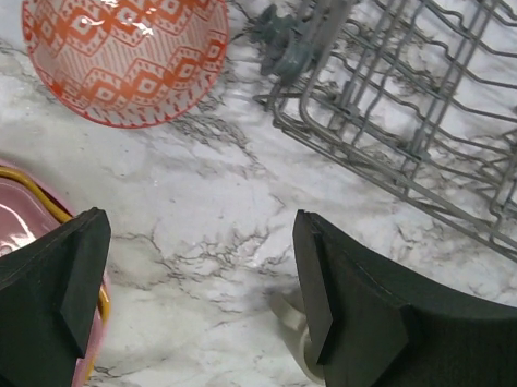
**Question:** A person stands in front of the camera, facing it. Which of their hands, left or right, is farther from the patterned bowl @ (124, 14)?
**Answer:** left

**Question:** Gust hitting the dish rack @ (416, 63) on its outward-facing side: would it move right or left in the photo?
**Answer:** left

